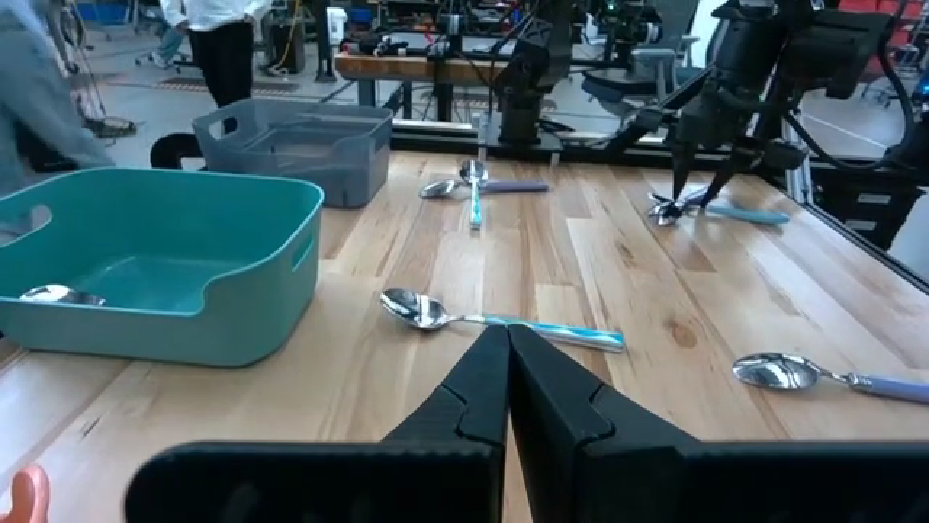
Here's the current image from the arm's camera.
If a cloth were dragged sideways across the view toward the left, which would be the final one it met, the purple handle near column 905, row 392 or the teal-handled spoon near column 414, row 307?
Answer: The teal-handled spoon
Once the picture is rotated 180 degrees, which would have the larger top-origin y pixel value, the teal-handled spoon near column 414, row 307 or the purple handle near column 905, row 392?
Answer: The teal-handled spoon
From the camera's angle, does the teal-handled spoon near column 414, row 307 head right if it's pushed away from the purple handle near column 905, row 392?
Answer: No
